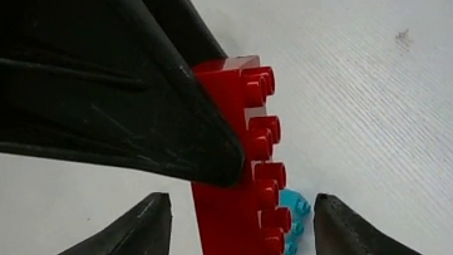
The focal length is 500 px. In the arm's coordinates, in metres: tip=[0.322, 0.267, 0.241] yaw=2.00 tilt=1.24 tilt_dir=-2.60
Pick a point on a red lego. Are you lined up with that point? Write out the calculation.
Red lego: at (242, 225)
Where the gripper would land if lowered vertically: (240, 204)
Gap right in the image ≈ 0.001 m
Gap up in the image ≈ -0.007 m
Image right, in the arm's axes = (cos(yaw), sin(yaw)) = (cos(2.00), sin(2.00)) = (-0.416, 0.909)
Image up, in the arm's axes = (-sin(yaw), cos(yaw)) = (-0.909, -0.416)
Move = gap right × image right + gap up × image up = 0.001 × (-0.416, 0.909) + (-0.007) × (-0.909, -0.416) = (0.006, 0.004) m
Target = tip + move = (0.322, 0.267) + (0.006, 0.004) = (0.328, 0.271) m
Distance to move = √(0.006² + 0.004²) = 0.007 m
Lined up (within 0.02 m)? 0.007 < 0.02, so yes
